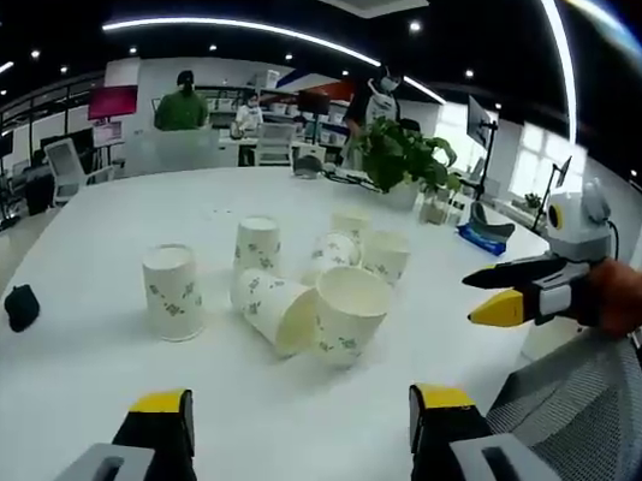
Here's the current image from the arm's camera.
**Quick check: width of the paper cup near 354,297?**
Roughly 58 mm

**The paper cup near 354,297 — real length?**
Roughly 99 mm

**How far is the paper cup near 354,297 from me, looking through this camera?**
Roughly 245 mm

